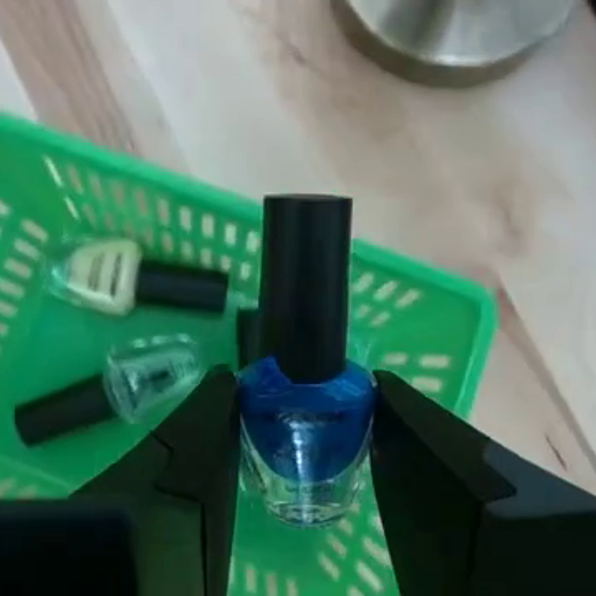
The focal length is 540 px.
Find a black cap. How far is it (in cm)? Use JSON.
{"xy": [307, 283], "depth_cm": 8.7}
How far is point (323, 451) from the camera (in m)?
0.09
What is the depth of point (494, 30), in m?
0.20
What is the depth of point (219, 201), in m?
0.14
